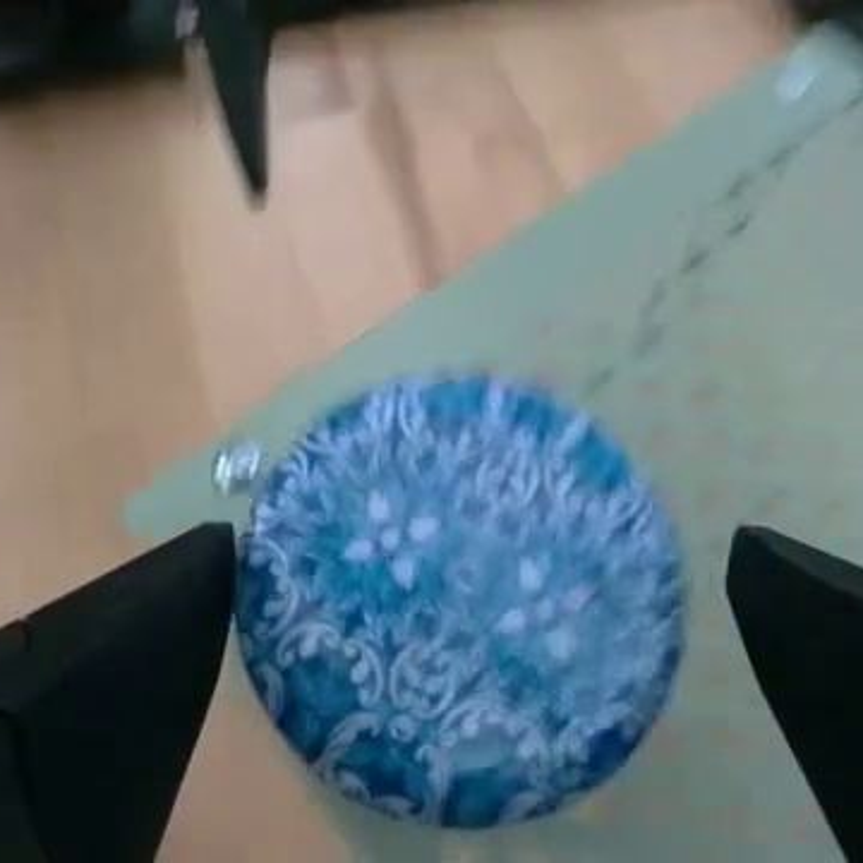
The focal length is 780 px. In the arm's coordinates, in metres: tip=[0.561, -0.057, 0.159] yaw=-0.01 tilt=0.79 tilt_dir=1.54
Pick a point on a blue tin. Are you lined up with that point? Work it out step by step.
Blue tin: at (459, 600)
Spot straight below the gripper: (495, 564)
Gap right in the image ≈ -0.006 m
Gap up in the image ≈ -0.007 m
Image right, in the arm's axes = (cos(yaw), sin(yaw)) = (cos(-0.01), sin(-0.01)) = (1.000, -0.010)
Image up, in the arm's axes = (-sin(yaw), cos(yaw)) = (0.010, 1.000)
Move = gap right × image right + gap up × image up = -0.006 × (1.000, -0.010) + (-0.007) × (0.010, 1.000) = (-0.006, -0.007) m
Target = tip + move = (0.561, -0.057) + (-0.006, -0.007) = (0.555, -0.064) m
Length of the move = √((-0.006)² + (-0.007)²) = 0.009 m
Lined up (within 0.02 m)? 0.009 < 0.02, so yes
